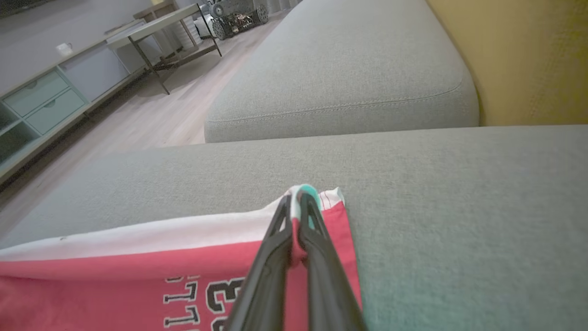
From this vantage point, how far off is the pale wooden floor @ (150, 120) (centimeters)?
158 cm.
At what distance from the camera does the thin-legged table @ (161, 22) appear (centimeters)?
164 cm.
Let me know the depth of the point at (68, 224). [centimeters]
30 cm.
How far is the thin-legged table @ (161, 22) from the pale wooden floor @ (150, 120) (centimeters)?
76 cm.
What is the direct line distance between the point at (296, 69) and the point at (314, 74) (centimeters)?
6 cm.
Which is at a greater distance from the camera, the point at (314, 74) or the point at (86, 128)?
The point at (86, 128).
